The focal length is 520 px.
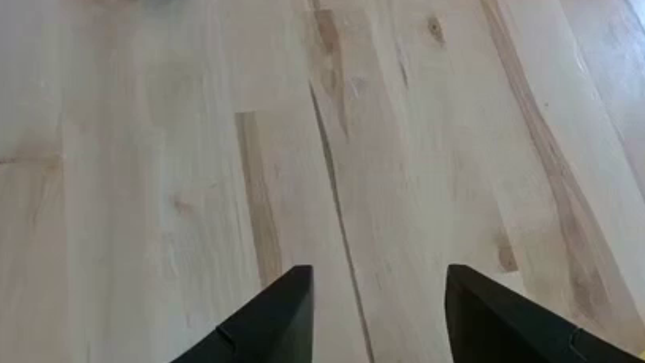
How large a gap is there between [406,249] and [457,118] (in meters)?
0.086

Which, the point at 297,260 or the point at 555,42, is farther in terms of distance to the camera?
the point at 555,42

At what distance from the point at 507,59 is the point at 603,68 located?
63 mm

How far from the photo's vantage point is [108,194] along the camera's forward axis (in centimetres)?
26.0

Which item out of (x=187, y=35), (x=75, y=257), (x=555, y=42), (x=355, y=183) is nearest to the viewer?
(x=75, y=257)

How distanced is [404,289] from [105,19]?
22.3cm

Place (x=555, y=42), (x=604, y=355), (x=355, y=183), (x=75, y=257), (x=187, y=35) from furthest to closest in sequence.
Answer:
(x=555, y=42), (x=187, y=35), (x=355, y=183), (x=75, y=257), (x=604, y=355)

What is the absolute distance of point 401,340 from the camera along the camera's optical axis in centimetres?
24.4

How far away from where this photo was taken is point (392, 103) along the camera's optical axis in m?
0.296

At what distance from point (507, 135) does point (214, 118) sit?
6.49 inches

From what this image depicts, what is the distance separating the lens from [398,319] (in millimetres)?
247

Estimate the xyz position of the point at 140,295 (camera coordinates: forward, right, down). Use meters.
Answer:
(0.242, -0.085, 0.053)

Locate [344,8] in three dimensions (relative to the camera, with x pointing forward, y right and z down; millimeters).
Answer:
(319, 14, -105)

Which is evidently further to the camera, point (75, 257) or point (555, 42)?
point (555, 42)

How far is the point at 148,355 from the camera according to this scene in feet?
0.759

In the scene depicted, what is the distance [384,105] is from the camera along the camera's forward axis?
29.5cm

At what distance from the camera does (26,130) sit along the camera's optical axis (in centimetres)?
26.9

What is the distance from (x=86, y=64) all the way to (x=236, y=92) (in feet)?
0.270

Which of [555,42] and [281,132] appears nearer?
[281,132]

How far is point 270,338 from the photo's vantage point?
7.1cm

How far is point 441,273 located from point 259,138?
0.389 feet

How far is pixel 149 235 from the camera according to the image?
0.830 feet

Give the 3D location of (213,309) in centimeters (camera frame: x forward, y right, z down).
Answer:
(24.2, -5.1, 6.0)
